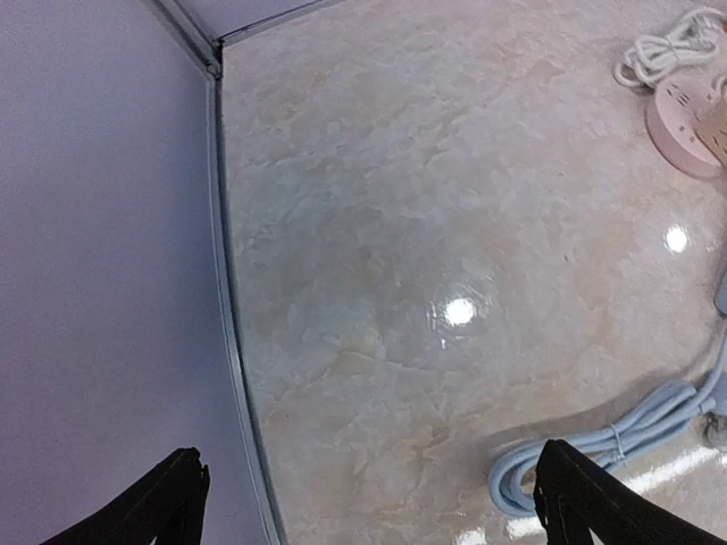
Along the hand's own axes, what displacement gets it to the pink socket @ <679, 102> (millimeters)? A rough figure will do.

285 millimeters to the right, 111 millimeters up and 238 millimeters forward

